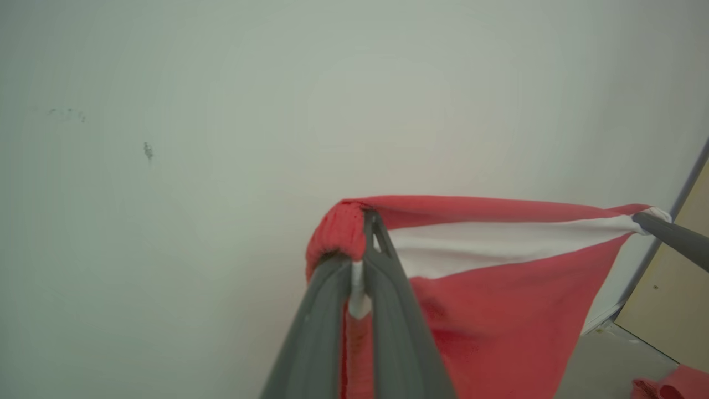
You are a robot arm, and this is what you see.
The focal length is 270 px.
estimated depth of point (366, 64): 7.8 in
point (530, 43) distance from lens: 13.6 in
more distant: point (228, 90) or point (292, 149): point (292, 149)
spatial distance point (306, 162) to point (366, 64): 3.4 in
lens-to-point (127, 211) distance: 6.2 in
